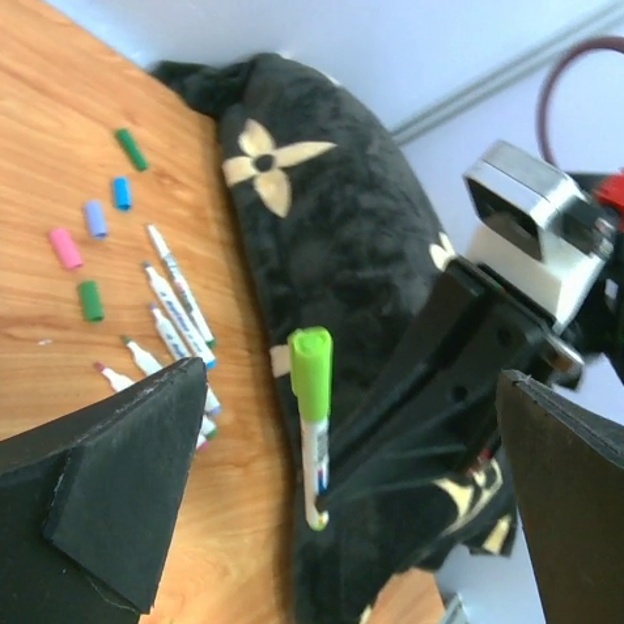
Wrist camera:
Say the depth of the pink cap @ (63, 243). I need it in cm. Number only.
37.6
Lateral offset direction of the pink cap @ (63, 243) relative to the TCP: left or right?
left
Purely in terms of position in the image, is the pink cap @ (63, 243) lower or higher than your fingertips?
higher
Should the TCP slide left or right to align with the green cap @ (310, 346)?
left
